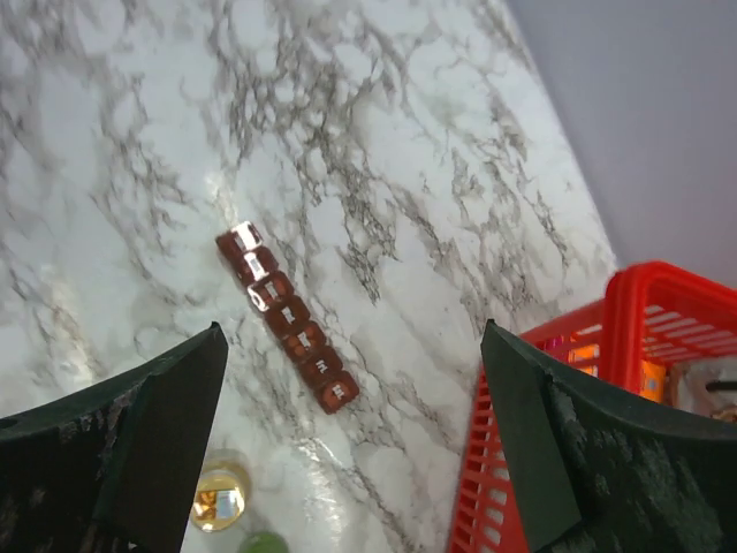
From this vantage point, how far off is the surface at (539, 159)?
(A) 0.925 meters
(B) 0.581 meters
B

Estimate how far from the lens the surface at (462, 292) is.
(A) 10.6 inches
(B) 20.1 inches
B

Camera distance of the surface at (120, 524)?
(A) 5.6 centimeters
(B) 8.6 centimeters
B

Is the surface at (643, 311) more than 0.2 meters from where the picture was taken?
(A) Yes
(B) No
A

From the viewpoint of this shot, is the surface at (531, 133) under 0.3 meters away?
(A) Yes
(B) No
B

